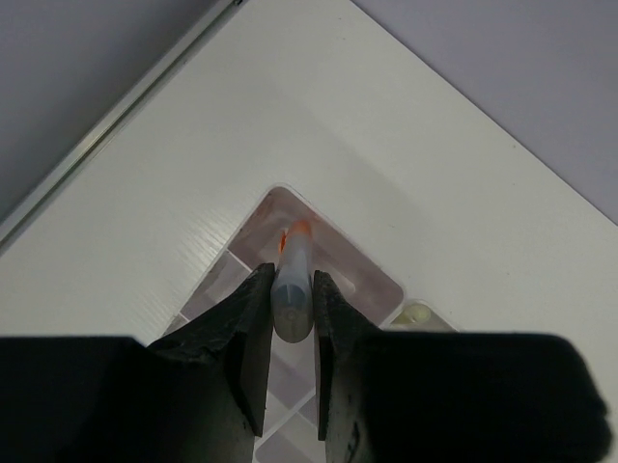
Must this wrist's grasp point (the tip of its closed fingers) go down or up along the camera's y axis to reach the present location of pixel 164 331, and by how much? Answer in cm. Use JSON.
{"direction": "down", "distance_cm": 6.5}

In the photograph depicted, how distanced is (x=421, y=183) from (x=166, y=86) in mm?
250

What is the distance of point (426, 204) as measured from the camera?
34.9 cm

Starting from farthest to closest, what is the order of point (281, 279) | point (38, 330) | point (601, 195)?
point (601, 195), point (38, 330), point (281, 279)

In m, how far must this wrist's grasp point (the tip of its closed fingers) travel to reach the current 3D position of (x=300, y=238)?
0.025

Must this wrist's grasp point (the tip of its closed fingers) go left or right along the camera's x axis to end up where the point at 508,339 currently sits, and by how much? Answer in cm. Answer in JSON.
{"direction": "right", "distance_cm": 2.5}

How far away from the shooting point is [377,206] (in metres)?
0.345

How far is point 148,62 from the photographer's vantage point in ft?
1.211

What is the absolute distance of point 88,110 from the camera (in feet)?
1.145

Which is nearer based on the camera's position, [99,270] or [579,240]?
[99,270]

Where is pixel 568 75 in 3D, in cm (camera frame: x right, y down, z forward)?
(18.9, -11.6, 27.3)

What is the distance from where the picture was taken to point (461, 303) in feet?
1.120

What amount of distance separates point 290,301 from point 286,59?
0.303 meters

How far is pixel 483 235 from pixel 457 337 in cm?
34.8

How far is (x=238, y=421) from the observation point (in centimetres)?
6.2

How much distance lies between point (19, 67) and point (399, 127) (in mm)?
307

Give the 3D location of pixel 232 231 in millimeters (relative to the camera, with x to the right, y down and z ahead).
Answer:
(-67, -4, 334)

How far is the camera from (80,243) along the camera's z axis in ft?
1.061

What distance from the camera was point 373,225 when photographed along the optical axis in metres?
0.343

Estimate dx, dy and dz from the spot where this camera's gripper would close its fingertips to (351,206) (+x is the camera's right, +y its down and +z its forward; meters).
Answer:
(0.045, -0.042, 0.194)

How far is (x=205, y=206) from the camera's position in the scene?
0.334 m

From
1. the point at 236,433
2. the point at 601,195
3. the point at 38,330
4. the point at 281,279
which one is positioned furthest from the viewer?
the point at 601,195

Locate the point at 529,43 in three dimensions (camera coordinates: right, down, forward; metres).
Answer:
(0.161, -0.140, 0.274)

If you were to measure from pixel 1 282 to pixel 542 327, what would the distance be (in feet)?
1.562

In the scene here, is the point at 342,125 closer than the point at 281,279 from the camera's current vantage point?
No

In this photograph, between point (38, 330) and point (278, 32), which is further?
point (278, 32)

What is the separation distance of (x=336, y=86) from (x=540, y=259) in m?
0.250
